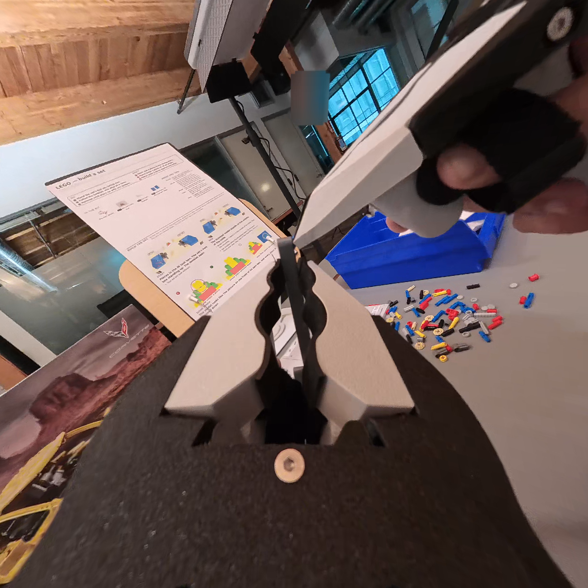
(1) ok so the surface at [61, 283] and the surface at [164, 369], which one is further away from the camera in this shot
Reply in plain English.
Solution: the surface at [61, 283]
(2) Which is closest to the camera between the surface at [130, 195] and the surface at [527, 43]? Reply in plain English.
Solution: The nearer one is the surface at [527, 43].
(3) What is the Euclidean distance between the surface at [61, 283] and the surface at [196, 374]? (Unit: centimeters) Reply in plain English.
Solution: My estimate is 422.6 cm.
